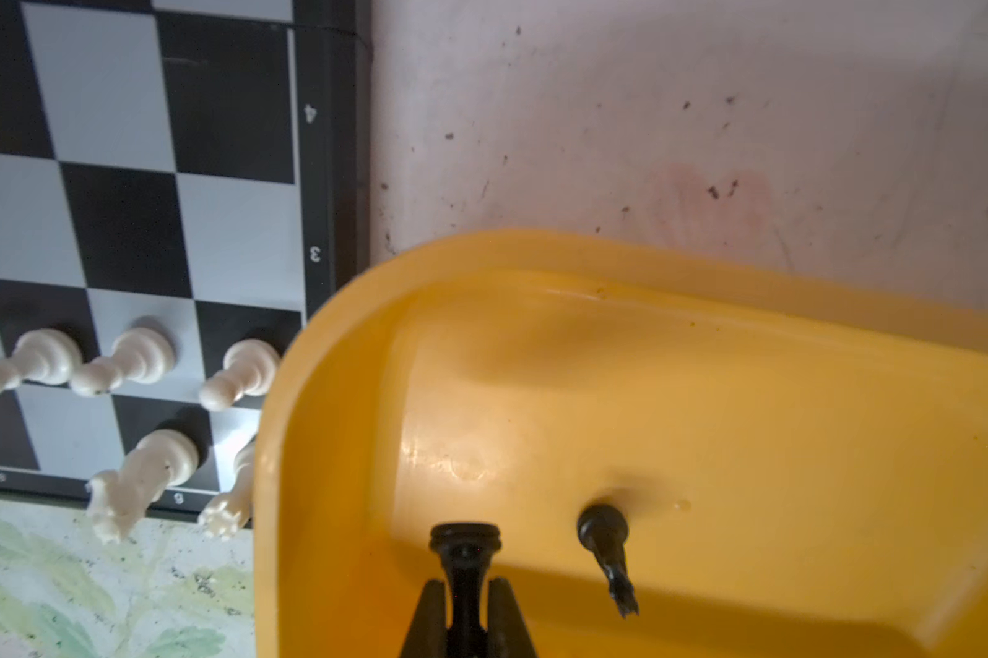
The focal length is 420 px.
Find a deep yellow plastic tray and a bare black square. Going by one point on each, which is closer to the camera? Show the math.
Deep yellow plastic tray: at (822, 438), depth ~ 13.7 cm
Bare black square: at (125, 208), depth ~ 11.3 cm
Comparison: 11.3 < 13.7
Closer to the camera: bare black square
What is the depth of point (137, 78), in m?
0.10
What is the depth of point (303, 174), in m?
0.11
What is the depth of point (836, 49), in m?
0.11
